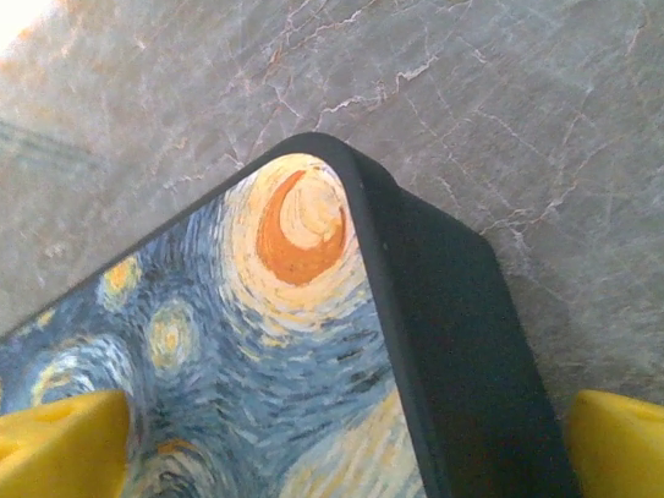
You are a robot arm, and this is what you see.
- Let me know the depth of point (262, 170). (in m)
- about 0.09 meters
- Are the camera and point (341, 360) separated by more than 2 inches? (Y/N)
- Y
